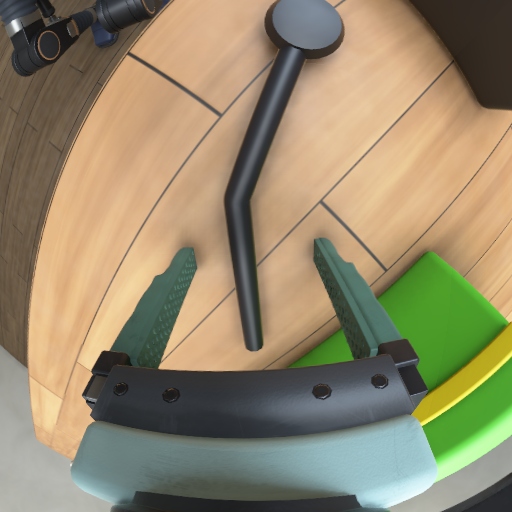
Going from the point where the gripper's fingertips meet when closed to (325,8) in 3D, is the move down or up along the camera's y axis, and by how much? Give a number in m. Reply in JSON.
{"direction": "up", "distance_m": 0.125}

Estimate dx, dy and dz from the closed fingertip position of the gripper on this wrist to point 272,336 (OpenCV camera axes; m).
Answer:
(0.015, 0.070, 0.036)

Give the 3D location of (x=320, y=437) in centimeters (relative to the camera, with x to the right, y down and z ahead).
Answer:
(1.3, 3.7, 4.1)

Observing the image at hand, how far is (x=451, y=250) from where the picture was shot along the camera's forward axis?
6.58 inches

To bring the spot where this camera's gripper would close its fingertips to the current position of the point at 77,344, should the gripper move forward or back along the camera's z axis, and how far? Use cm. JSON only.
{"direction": "forward", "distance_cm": 5.1}

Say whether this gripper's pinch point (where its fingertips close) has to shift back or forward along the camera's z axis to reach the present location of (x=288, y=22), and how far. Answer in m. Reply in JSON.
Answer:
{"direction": "back", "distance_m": 0.083}

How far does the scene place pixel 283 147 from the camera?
0.137 meters

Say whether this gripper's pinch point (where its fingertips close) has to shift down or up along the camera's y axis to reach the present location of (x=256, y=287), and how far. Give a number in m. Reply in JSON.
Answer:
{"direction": "down", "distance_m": 0.023}

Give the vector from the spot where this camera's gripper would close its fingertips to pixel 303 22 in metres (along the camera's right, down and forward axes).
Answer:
(0.025, -0.115, -0.084)

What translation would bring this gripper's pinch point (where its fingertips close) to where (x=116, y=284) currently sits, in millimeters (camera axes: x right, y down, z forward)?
(-112, 25, 12)

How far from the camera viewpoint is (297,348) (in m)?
0.211

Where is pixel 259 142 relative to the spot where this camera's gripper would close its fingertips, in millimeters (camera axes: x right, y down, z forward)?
(3, -56, -50)

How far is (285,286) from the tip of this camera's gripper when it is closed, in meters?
0.035

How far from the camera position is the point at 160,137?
0.435 feet

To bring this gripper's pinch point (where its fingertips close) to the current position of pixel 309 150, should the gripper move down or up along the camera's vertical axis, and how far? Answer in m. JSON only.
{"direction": "up", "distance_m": 0.061}

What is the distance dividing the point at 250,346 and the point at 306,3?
0.230m

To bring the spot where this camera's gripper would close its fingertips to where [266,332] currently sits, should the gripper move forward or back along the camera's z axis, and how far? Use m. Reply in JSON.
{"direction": "forward", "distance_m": 0.033}

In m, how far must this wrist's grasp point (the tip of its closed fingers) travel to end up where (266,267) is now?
0.014
